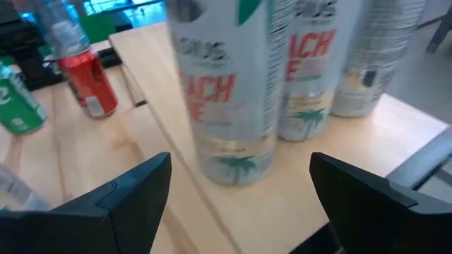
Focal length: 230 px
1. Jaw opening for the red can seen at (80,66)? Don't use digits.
Fifty-eight millimetres.
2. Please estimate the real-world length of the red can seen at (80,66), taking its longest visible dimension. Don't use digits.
One hundred sixteen millimetres.
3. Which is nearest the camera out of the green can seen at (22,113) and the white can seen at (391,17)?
The white can.
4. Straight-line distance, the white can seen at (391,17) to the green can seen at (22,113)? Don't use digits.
Five hundred twenty-three millimetres.
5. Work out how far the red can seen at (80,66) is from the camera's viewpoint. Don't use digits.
Three hundred sixty-nine millimetres.
